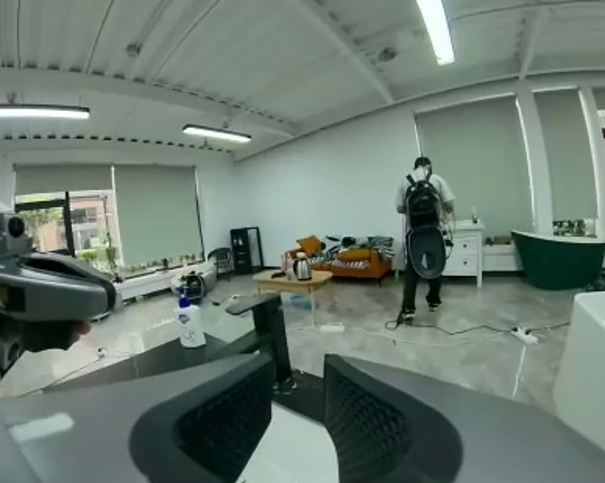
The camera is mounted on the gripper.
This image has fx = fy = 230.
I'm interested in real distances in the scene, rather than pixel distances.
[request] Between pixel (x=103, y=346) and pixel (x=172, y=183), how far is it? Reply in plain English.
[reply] Roughly 3.45m.
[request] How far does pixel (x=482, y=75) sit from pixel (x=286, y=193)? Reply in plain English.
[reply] About 3.91m, straight-line.
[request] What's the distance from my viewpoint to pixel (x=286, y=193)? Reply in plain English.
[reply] The depth is 4.79m.
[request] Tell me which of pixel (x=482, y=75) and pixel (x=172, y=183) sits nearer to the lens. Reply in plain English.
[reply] That would be pixel (x=482, y=75).
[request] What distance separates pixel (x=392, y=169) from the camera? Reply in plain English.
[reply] Depth: 3.59m.
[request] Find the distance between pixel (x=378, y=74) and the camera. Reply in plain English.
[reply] Depth: 2.61m.
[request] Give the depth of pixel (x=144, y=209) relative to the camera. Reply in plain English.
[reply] Approximately 4.06m.
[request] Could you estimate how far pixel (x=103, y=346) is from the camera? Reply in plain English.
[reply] About 2.05m.
